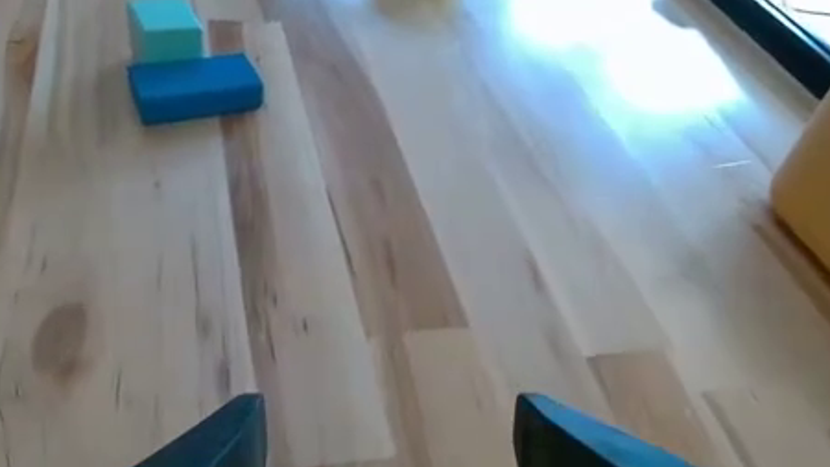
How far is the green block at pixel column 165, row 21 from the end of the gripper fingers?
(1) 38.4 centimetres (2) 25.7 centimetres
(2) 25.7 centimetres
Specify the displacement of the fingertips to the blue block at pixel column 209, row 85, resolved along the gripper's left-right, up-down and forward-back axes.
(1) left: 7.5 centimetres, down: 5.8 centimetres and forward: 21.0 centimetres (2) right: 7.5 centimetres, up: 5.8 centimetres and forward: 21.0 centimetres (3) left: 7.5 centimetres, up: 5.8 centimetres and forward: 21.0 centimetres (4) right: 7.5 centimetres, down: 5.8 centimetres and forward: 21.0 centimetres
(3) left: 7.5 centimetres, up: 5.8 centimetres and forward: 21.0 centimetres
